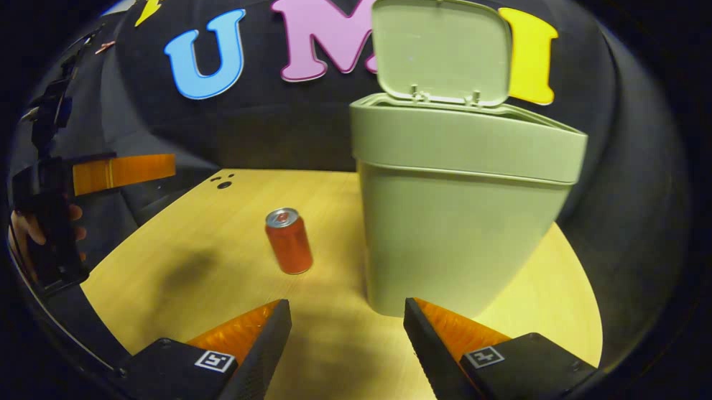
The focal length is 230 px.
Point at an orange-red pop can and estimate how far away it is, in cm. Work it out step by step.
Pixel: (289, 240)
Edges: (271, 247), (307, 235)
Size in pixels = sqrt((307 - 271)^2 + (247 - 235)^2) = 38 px
Actual size: about 6.0 cm
Distance from the camera = focal length * actual size / size in pixels = 230 * 6.0 / 38 = 36.3 cm
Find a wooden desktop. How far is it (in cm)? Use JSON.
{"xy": [206, 278], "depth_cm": 37.1}
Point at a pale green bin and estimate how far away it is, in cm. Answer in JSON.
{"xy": [458, 215], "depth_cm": 16.3}
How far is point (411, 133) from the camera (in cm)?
13.7
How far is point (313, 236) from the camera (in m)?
0.470
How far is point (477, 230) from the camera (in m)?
0.166
